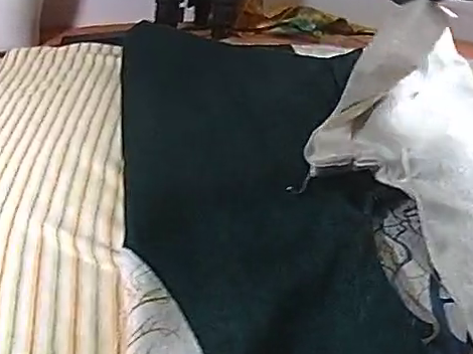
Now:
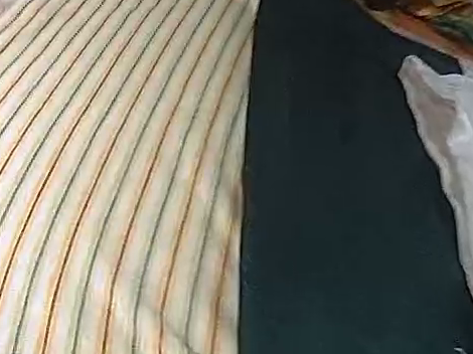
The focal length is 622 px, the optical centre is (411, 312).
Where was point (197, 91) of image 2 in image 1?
[86, 121]
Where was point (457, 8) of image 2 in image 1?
[289, 14]
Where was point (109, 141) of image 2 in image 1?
[30, 163]
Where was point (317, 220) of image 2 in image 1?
[176, 159]
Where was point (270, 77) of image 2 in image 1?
[134, 97]
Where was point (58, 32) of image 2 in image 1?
out of view
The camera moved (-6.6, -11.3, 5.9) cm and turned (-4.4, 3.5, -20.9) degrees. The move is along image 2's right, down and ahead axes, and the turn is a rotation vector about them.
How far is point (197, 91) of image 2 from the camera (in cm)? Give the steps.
Same point in image 1: (86, 121)
Lens distortion: too large to triangulate
Depth: about 25.0 cm
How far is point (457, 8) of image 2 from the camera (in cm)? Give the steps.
Same point in image 1: (289, 14)
Lens distortion: too large to triangulate
Depth: about 44.3 cm
